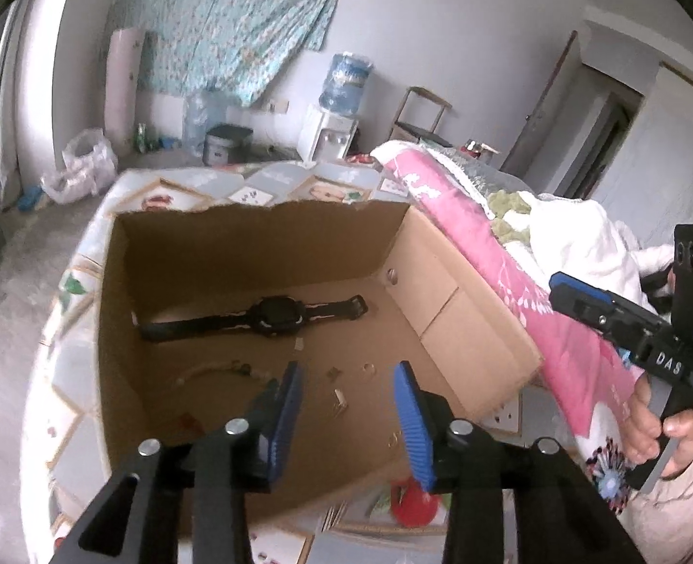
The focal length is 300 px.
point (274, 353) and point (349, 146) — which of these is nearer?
point (274, 353)

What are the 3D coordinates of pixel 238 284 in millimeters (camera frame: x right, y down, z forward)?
(-107, 1, 282)

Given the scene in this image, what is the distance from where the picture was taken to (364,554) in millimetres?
155

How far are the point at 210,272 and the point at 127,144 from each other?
1693 millimetres

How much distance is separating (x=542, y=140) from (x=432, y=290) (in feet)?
10.371

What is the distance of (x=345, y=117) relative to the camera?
1.652 m

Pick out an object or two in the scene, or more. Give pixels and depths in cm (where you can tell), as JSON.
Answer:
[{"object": "water dispenser", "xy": [341, 109]}, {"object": "fruit-patterned sheet", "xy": [267, 194], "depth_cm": 46.7}, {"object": "small gold ring", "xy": [369, 369]}, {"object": "pink quilt", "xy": [489, 264], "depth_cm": 48.9}, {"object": "black wristwatch", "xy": [267, 315], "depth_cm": 27.6}, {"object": "pale beaded bracelet", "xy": [212, 368]}]

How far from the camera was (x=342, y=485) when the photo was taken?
193 millimetres

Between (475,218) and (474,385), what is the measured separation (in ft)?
1.363

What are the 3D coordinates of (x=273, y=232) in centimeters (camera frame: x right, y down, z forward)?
(-6.6, -4.5, 26.2)

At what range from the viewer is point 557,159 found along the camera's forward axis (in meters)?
2.548

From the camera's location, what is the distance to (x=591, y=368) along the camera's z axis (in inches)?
14.06

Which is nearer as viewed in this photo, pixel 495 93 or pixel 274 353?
pixel 274 353

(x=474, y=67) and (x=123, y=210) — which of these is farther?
(x=474, y=67)

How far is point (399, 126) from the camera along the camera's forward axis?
75.07 inches

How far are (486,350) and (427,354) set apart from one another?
8.0cm

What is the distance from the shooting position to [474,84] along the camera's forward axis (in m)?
1.781

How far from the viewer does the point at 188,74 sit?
126.4 centimetres
